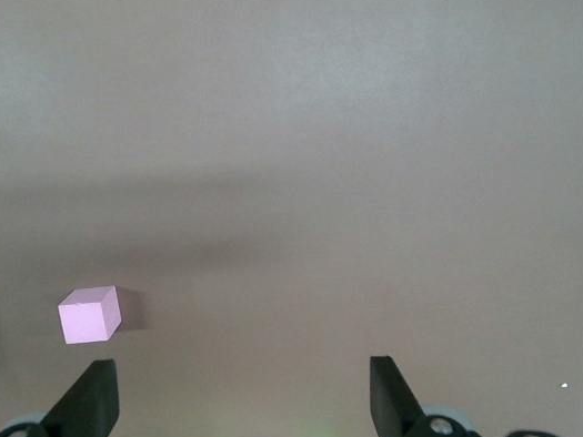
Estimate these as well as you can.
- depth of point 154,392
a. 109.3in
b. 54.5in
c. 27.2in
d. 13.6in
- c.
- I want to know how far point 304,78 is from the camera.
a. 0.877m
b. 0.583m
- b.
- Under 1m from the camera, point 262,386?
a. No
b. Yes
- b.
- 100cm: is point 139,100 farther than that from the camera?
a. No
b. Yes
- a.
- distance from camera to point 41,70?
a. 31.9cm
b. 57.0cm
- b.
